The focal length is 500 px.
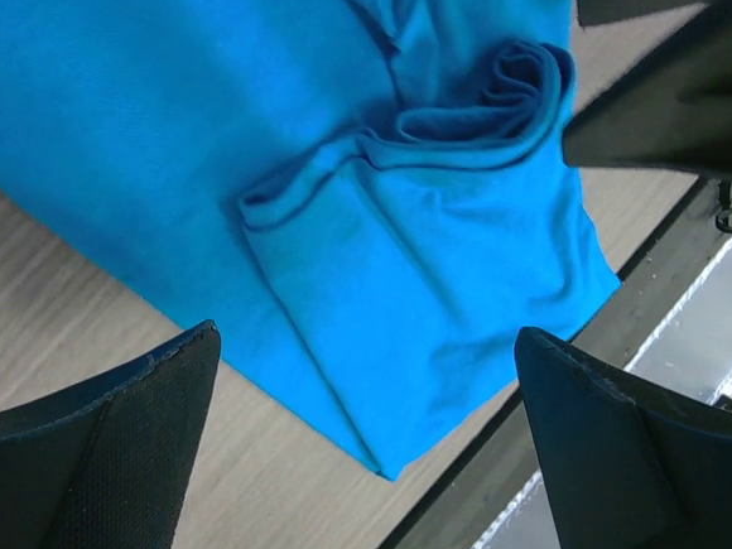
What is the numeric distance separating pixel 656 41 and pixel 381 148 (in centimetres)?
20.3

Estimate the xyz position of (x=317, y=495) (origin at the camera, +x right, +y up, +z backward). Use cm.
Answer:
(-2.6, -11.9, -26.9)

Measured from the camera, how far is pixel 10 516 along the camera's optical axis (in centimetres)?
6.6

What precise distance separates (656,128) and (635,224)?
24.8 cm

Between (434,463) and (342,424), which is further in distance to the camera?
(434,463)

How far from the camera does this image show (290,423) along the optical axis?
0.233 metres

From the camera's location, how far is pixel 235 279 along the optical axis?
0.580 feet

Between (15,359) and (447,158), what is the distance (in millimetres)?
150

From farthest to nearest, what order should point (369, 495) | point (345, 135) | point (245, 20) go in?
point (369, 495), point (345, 135), point (245, 20)

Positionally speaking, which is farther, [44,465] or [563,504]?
[563,504]

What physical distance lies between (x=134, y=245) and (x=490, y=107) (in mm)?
129

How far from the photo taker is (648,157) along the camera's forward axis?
0.133 meters

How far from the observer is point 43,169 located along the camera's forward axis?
0.429 feet

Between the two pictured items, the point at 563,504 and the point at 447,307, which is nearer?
the point at 563,504

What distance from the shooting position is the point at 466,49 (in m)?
0.180

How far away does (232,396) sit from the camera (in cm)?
20.6

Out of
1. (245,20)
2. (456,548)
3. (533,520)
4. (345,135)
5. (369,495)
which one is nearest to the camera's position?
(245,20)

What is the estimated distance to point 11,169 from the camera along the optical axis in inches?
5.02

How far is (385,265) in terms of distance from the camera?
0.206m

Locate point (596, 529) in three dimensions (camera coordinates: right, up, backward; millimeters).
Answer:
(46, -51, -97)

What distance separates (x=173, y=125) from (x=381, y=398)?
0.515ft

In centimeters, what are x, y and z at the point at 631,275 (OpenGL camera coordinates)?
(20.7, -0.1, -37.7)

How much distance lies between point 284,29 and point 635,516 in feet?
0.495
